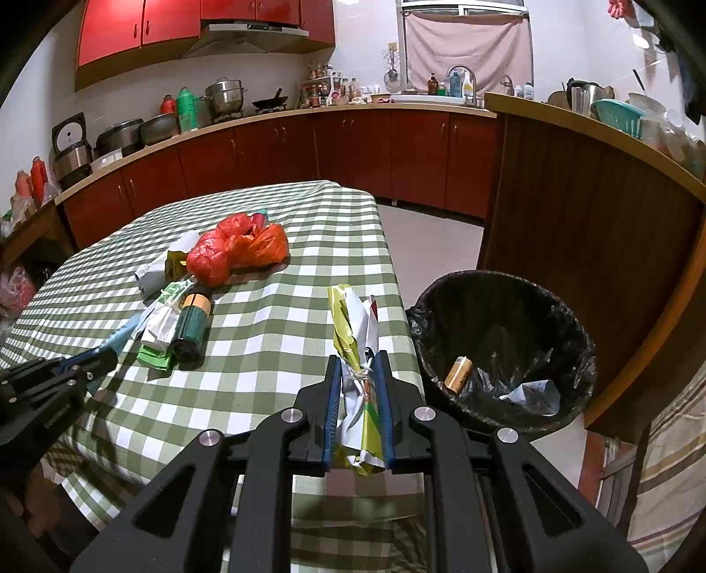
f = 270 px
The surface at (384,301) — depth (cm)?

20.2 cm

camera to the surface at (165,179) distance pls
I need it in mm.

1039 mm

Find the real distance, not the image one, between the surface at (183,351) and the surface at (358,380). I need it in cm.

13.5 cm

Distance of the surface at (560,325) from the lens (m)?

0.273 m

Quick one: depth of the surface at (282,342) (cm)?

17.1 cm

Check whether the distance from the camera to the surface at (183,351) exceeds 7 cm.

yes

